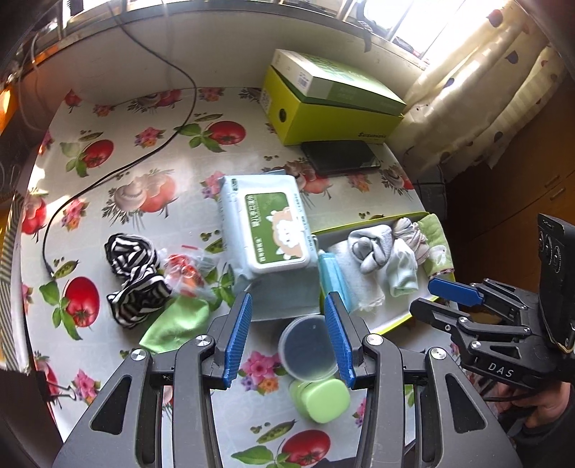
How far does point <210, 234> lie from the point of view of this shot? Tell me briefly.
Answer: Roughly 274mm.
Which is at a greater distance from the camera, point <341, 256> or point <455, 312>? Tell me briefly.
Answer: I'd go with point <341, 256>.
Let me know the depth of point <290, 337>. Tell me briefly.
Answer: Estimated at 198mm.
